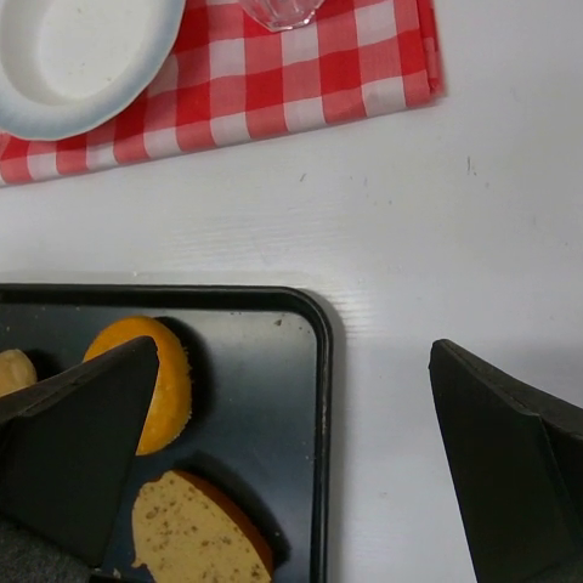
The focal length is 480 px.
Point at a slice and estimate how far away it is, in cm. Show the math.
Pixel: (194, 537)
Opposite edges: (132, 526), (254, 526)
Size in the image = 254 - 132 = 122 px
Physical size ≈ 8.8 cm
Depth = focal length * physical size / size in the image = 480 * 8.8 / 122 = 34.6 cm
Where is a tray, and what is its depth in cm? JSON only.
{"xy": [254, 437], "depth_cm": 34.2}
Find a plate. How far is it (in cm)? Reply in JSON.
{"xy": [51, 67], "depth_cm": 40.2}
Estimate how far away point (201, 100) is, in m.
0.361
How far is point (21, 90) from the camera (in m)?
0.384
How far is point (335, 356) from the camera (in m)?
0.332
